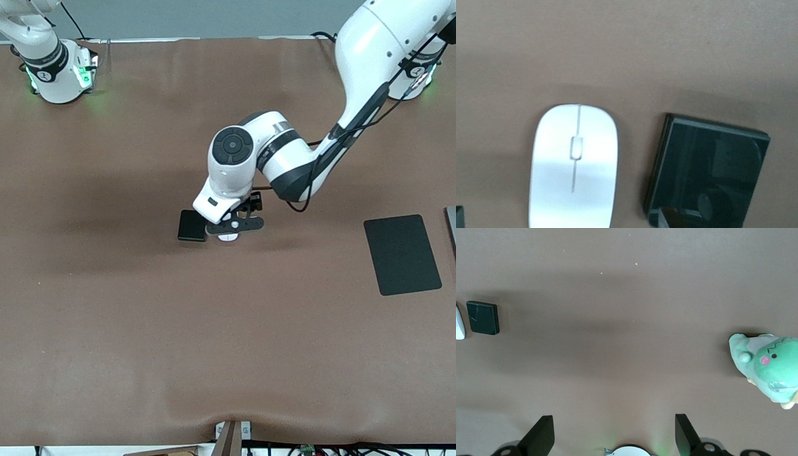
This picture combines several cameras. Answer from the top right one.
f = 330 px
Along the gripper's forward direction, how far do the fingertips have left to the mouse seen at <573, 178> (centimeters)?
5.4
